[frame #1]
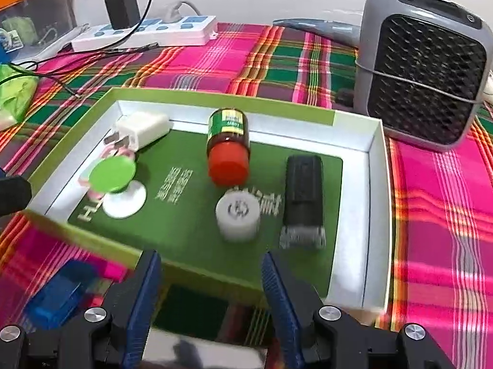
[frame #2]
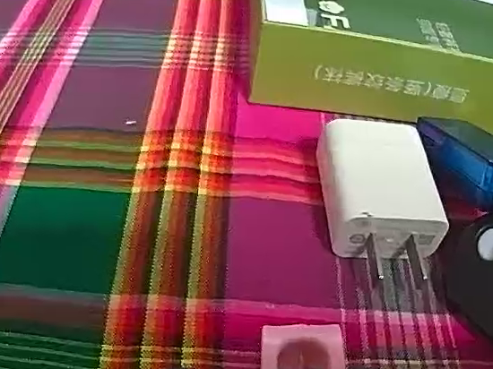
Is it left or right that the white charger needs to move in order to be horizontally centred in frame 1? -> right
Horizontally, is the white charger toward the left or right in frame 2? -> right
